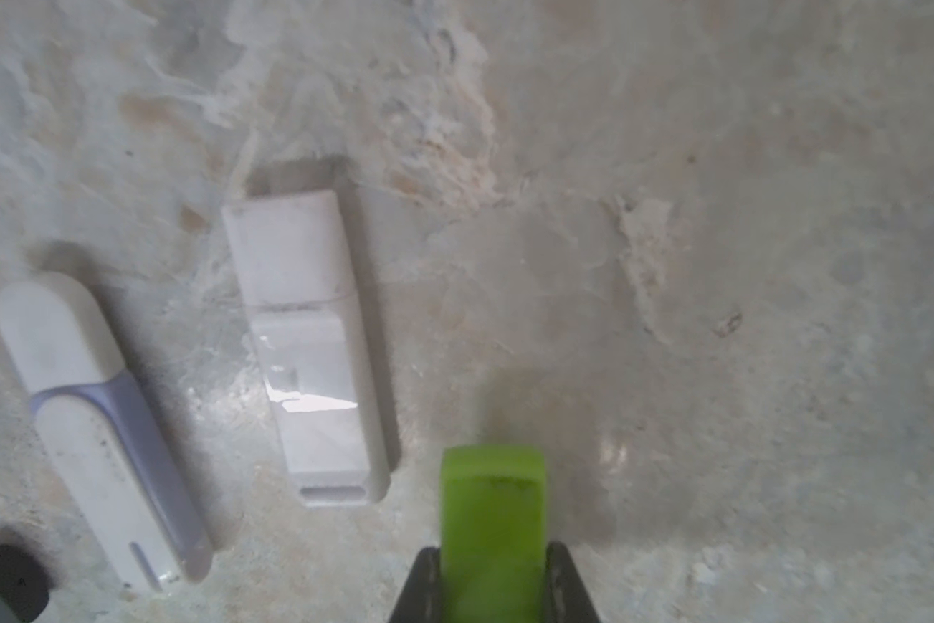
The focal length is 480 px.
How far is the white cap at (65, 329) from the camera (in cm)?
8.7
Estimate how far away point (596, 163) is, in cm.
8.2
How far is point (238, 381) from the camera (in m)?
0.100
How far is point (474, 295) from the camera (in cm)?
9.1
